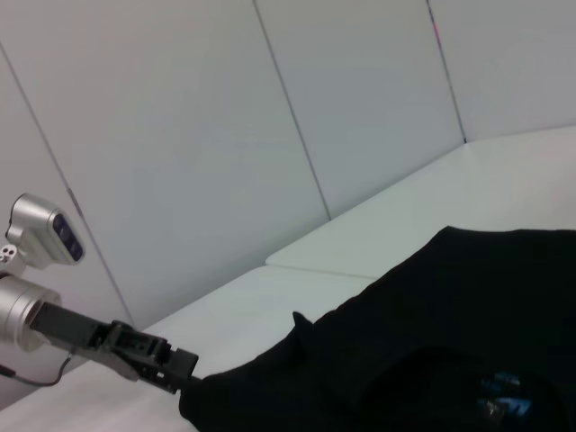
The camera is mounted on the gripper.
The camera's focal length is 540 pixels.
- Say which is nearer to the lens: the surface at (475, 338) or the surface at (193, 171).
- The surface at (475, 338)
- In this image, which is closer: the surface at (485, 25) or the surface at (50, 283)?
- The surface at (50, 283)
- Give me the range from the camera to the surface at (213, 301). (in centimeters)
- About 80.8 centimetres
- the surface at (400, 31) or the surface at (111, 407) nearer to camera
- The surface at (111, 407)
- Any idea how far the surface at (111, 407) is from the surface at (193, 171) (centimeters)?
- About 40.9 centimetres
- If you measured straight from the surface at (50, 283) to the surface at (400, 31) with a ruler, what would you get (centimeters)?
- About 79.0 centimetres
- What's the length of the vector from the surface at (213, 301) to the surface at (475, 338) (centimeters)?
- About 43.8 centimetres
